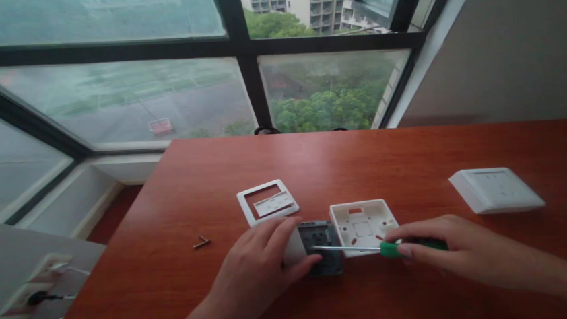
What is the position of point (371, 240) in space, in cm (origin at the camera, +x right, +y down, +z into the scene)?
(13.1, 15.7, 32.8)

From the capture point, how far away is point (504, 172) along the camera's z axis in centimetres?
34.2

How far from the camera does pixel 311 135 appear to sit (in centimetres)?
51.5

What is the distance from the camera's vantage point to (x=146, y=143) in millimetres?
1100

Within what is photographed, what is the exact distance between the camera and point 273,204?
0.38 m

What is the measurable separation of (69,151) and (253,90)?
101.1cm

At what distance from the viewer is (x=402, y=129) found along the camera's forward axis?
0.50 metres

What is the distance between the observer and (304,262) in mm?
282

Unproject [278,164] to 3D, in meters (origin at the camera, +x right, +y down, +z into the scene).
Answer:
(-0.008, 0.013, 0.445)

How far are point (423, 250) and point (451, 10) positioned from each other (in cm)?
68.2

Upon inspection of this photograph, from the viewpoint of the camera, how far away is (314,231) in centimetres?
32.5

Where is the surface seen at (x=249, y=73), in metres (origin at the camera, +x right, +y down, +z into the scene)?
(-0.108, -0.367, 0.654)

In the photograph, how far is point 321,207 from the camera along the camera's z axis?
1.217ft

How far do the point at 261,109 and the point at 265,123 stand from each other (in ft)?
0.31

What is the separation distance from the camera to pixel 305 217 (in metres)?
0.36
